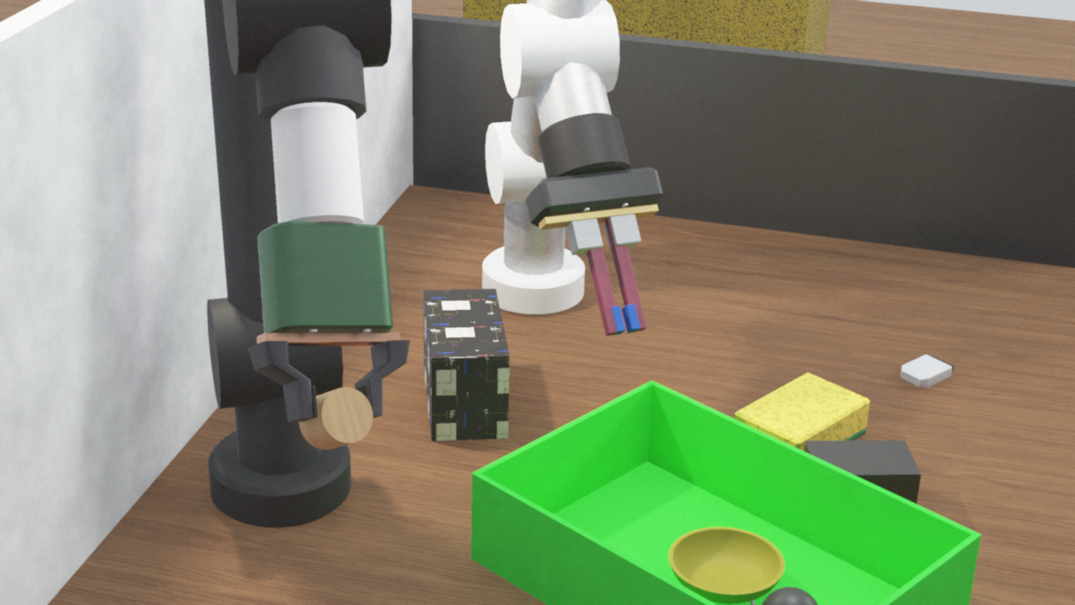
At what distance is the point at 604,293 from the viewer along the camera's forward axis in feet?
4.407

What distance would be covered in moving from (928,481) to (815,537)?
0.147m

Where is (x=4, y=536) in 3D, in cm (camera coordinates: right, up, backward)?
(-35.4, -15.5, -112.3)

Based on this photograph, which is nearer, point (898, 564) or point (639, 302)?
point (898, 564)

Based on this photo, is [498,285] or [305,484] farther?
[498,285]

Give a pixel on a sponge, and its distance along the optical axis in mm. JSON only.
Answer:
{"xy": [808, 412], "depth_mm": 1396}

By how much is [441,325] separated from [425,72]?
0.525m

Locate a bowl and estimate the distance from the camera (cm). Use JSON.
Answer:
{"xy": [726, 564], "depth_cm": 124.2}

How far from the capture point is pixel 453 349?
1.383 metres

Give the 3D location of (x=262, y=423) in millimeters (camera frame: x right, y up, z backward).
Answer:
(-207, -91, -1269)

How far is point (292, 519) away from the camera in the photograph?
4.206 feet

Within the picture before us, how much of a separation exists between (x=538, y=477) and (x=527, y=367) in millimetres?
257

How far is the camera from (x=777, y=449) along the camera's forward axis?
1.274 metres

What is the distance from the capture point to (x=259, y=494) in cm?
127.1

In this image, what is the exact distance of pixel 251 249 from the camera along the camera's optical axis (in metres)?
1.221

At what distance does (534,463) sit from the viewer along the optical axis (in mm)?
1268

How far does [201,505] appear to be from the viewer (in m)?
1.312

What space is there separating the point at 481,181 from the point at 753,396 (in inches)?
21.12

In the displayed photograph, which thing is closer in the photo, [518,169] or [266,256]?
[266,256]
